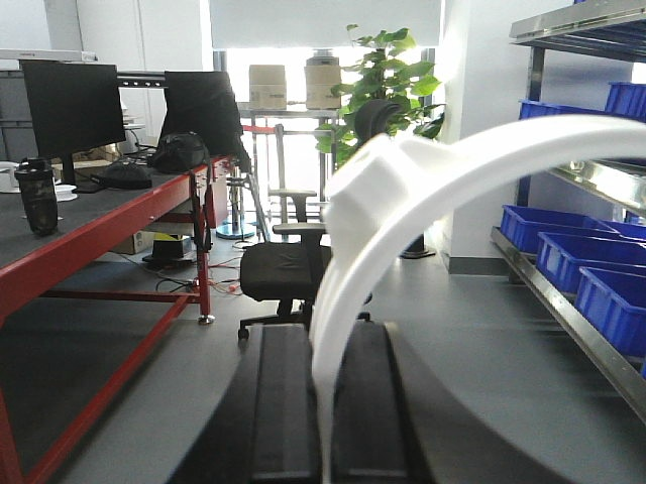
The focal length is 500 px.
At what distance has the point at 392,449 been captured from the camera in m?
0.075

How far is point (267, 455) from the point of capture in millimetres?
73

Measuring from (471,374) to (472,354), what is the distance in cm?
16.2

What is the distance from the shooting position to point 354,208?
95mm

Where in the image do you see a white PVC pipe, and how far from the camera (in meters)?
(404, 211), 0.085 meters

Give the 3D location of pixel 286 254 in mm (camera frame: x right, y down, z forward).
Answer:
(-161, 138, 2276)

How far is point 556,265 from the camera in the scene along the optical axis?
6.828 feet

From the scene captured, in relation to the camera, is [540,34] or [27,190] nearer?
[27,190]

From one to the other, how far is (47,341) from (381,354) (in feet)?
8.537

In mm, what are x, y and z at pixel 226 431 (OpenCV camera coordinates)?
(-15, 32, 77)

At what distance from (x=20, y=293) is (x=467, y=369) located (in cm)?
168.8

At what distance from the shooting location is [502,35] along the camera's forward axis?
2682 millimetres

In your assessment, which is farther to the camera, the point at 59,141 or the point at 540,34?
the point at 540,34

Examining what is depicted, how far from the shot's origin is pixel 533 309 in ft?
8.611

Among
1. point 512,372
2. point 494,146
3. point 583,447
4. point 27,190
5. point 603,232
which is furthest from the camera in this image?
point 603,232

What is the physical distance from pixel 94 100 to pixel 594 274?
198.2cm

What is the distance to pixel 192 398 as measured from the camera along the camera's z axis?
1.914 meters

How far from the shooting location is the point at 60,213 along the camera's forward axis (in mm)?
1590
